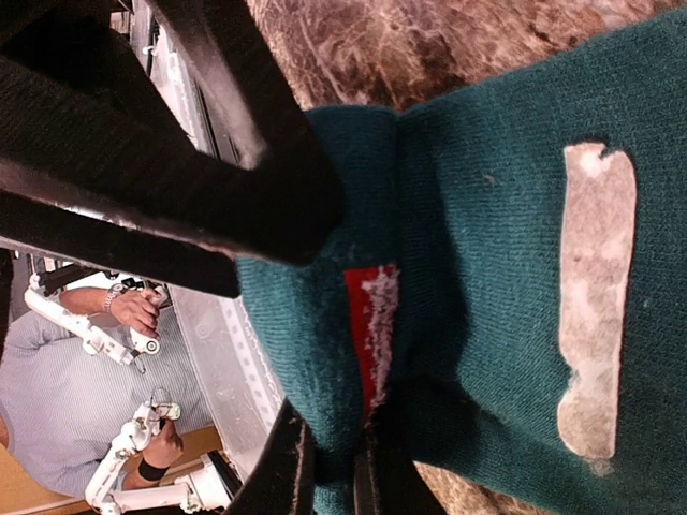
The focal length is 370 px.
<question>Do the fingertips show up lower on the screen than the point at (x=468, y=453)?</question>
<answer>No.</answer>
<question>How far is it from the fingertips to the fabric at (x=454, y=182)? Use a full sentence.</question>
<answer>The gap from the gripper tips to the fabric at (x=454, y=182) is around 52 millimetres.</answer>
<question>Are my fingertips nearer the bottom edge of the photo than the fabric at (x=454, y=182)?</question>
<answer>Yes.</answer>
